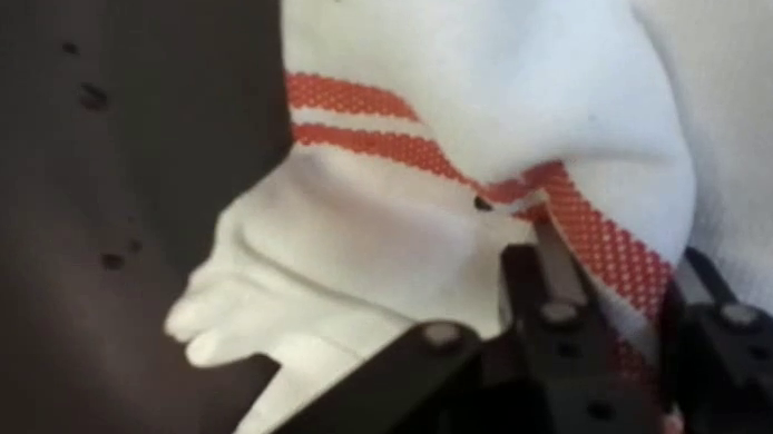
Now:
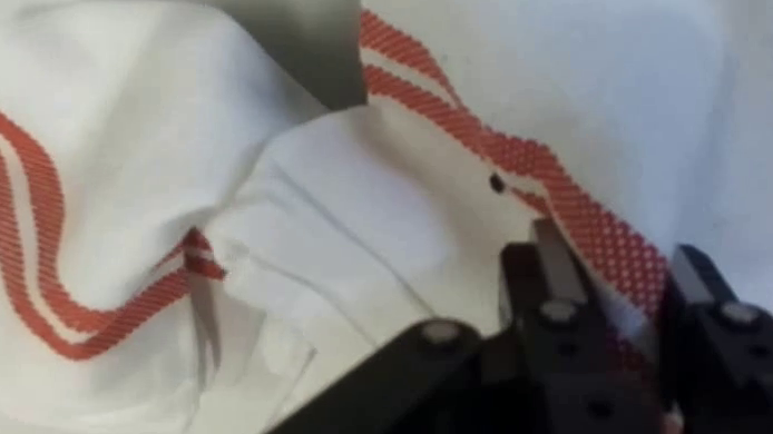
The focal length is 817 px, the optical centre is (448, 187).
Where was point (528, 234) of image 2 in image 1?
moved
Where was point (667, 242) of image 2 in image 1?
moved
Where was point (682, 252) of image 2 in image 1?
moved
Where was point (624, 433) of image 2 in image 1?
on the gripper
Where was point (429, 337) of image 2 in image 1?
on the gripper
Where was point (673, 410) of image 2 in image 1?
on the gripper
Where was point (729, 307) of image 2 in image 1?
on the gripper
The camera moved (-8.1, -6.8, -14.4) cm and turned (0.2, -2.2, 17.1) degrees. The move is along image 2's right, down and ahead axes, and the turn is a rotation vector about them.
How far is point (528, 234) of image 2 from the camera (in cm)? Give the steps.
Same point in image 1: it moved, so can't triangulate
Estimated depth: about 16.3 cm
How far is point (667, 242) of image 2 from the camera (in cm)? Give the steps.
Same point in image 1: it moved, so can't triangulate
Estimated depth: about 14.4 cm
